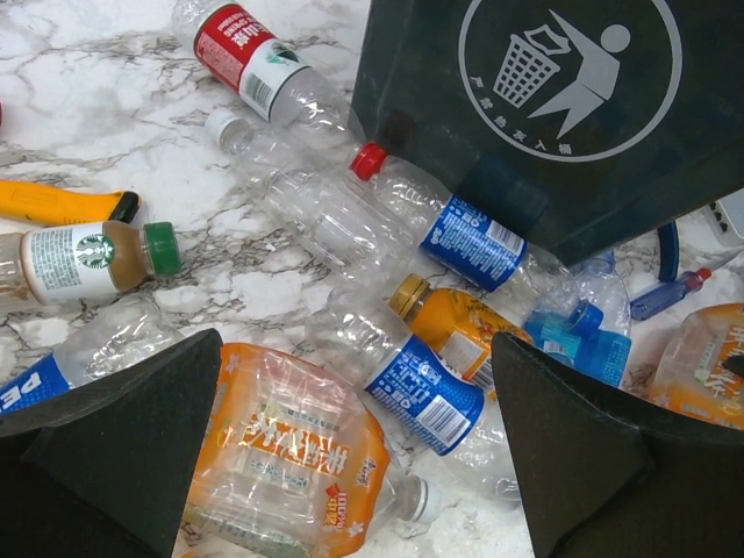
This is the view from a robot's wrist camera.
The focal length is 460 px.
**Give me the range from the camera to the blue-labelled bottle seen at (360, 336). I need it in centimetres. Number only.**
33.1

